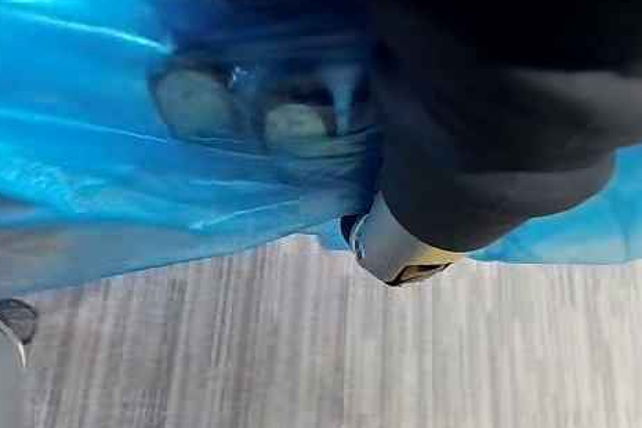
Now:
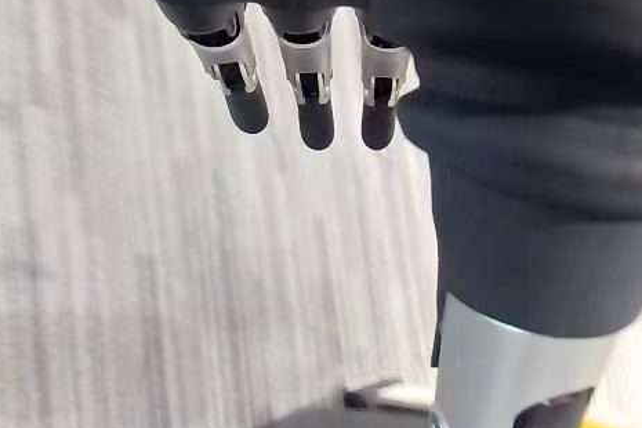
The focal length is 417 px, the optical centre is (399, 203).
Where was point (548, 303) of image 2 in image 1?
moved
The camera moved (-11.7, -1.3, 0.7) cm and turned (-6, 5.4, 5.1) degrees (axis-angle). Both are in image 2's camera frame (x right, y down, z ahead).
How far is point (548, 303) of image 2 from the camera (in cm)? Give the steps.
In image 1: it moved, so can't triangulate
Estimated depth ≈ 8.9 cm
